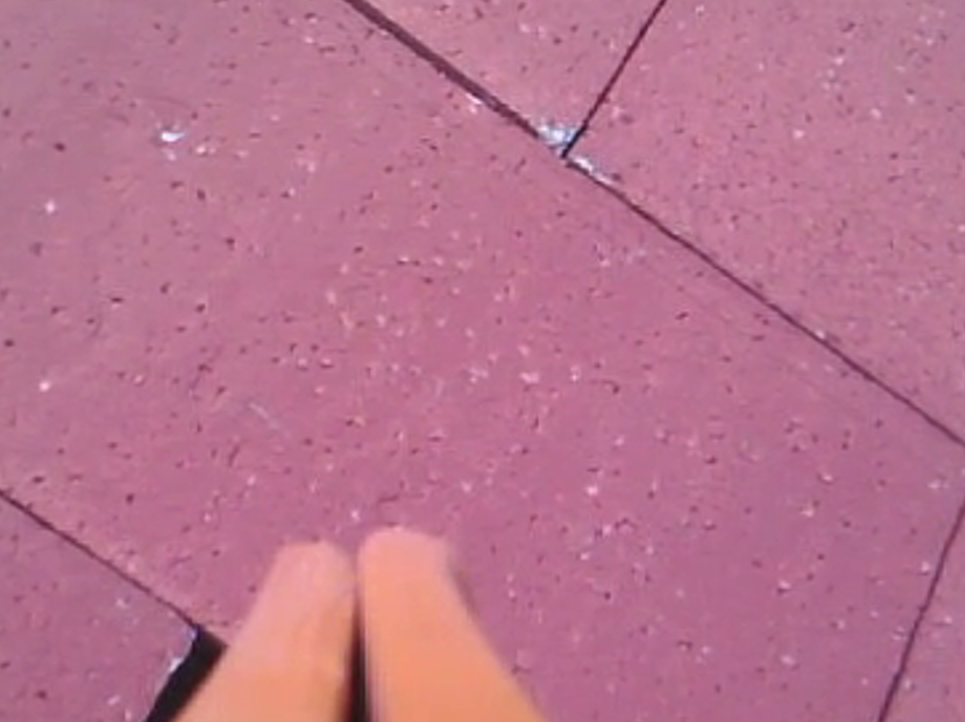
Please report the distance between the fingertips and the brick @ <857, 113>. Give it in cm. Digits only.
21.9
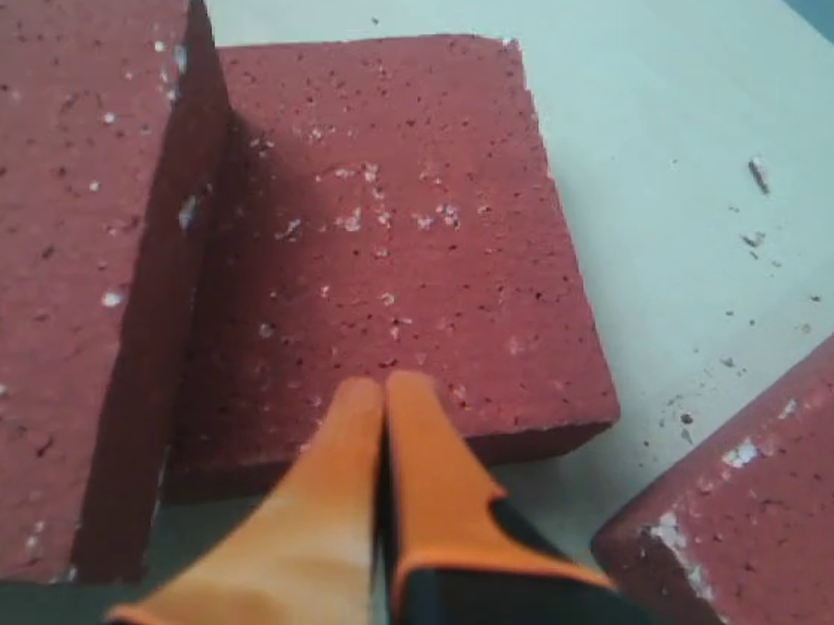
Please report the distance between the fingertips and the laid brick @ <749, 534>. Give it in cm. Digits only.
9.3
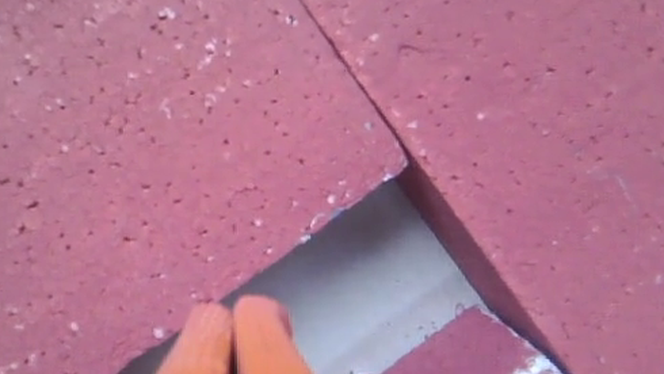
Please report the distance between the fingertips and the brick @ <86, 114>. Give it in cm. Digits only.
7.4
